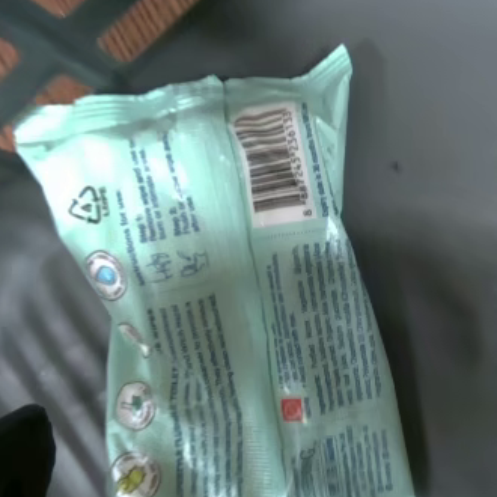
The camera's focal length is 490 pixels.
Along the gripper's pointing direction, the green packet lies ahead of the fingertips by 1.6 inches.
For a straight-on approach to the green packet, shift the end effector 1.0 inches left and 1.6 inches up.
